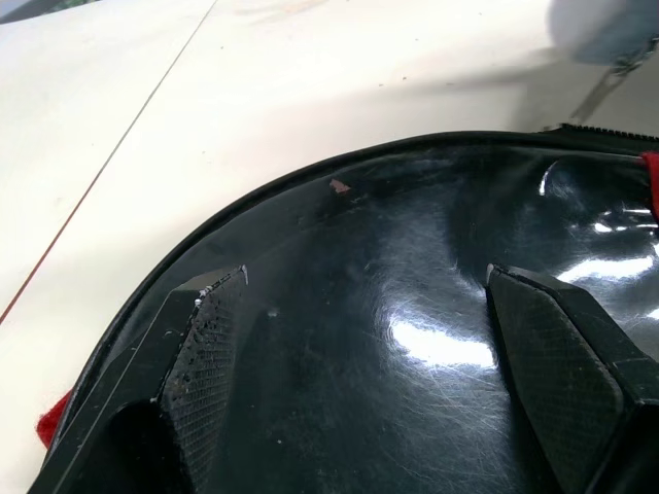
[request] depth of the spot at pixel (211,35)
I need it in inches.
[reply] 12.7 in
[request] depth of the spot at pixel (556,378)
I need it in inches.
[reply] 2.8 in
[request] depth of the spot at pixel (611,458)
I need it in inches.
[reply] 2.3 in
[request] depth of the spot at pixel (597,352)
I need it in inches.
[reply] 2.4 in
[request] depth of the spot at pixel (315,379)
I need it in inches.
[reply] 3.9 in
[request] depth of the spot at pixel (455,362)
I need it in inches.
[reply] 3.7 in
